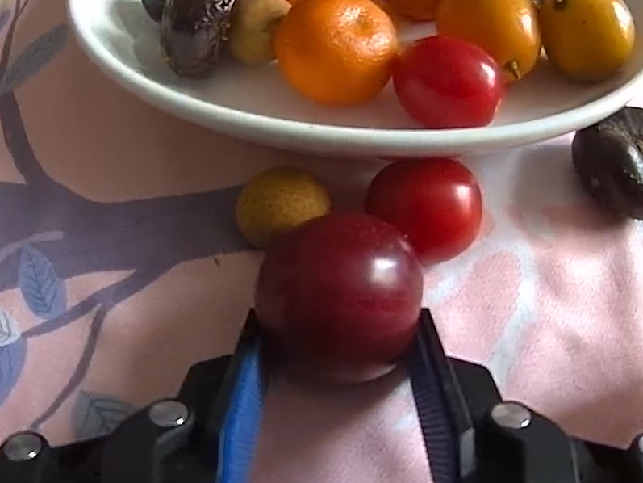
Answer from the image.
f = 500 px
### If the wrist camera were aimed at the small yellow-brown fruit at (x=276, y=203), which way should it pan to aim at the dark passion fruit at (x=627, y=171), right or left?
Right.

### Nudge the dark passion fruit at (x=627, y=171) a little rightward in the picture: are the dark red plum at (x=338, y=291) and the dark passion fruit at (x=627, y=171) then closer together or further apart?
Further apart.

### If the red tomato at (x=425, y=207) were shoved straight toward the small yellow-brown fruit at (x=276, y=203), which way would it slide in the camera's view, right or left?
Left.

